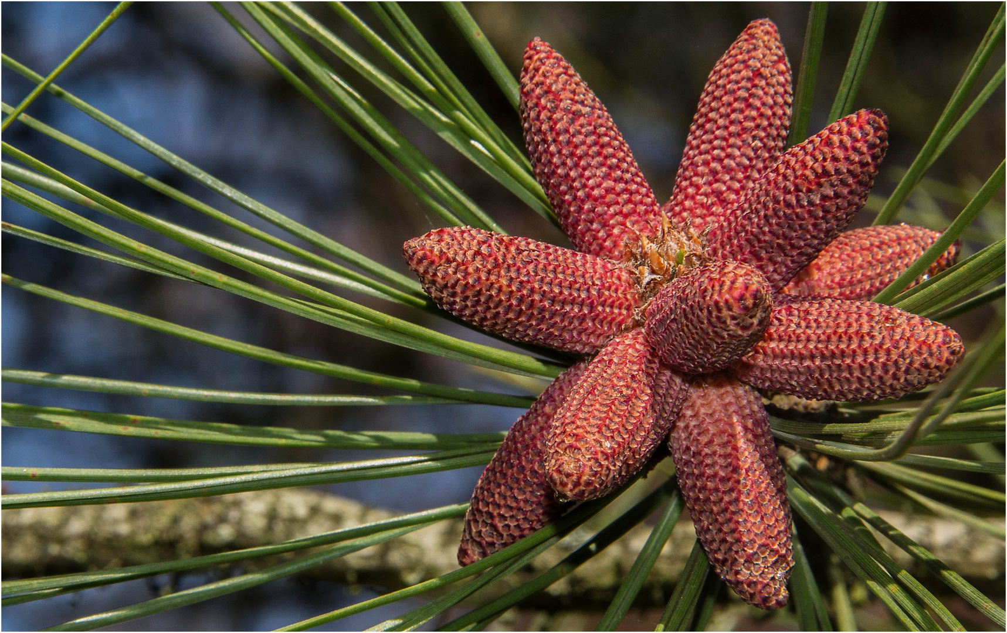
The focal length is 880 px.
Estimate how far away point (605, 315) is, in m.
0.092
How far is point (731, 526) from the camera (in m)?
0.086
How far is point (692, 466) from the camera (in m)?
0.090
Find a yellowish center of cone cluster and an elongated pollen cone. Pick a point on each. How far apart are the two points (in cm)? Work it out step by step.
Yellowish center of cone cluster: at (663, 258), depth: about 9.4 cm
Elongated pollen cone: at (735, 488), depth: about 8.7 cm
Offset across the image: about 2.4 cm
Depth offset = 9.4 - 8.7 = 0.7 cm
Straight-line distance = sqrt(offset across the image^2 + depth offset^2) = sqrt(2.4^2 + 0.7^2) = 2.5 cm
